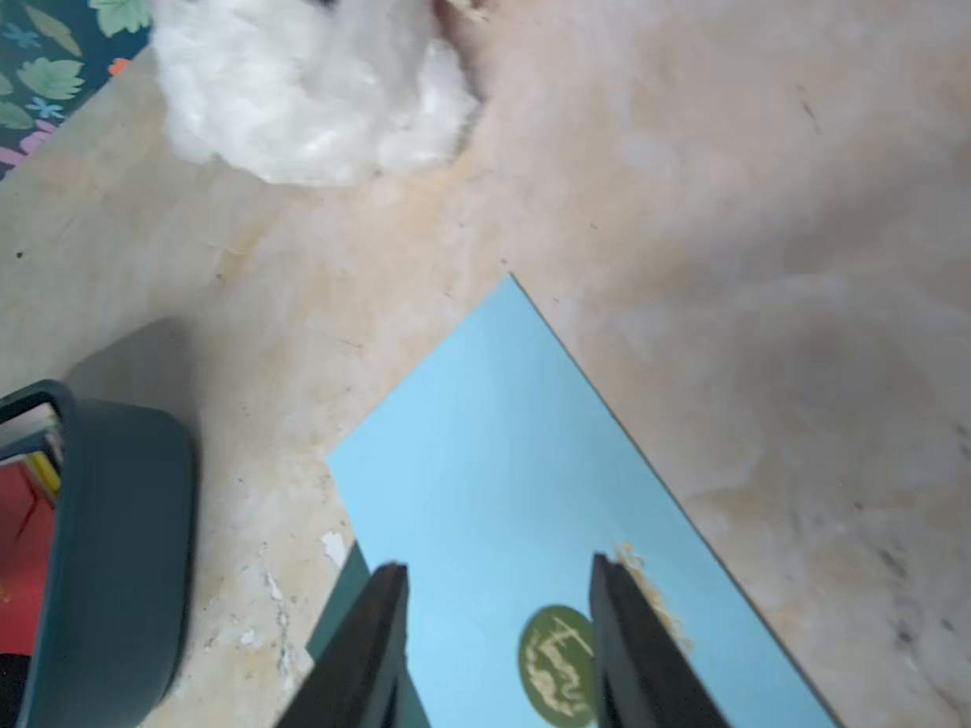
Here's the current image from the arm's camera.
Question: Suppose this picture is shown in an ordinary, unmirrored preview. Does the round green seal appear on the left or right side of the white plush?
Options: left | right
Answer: right

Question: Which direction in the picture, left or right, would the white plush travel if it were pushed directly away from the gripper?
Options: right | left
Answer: left

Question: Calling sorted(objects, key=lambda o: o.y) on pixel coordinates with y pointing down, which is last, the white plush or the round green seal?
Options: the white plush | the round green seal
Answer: the round green seal

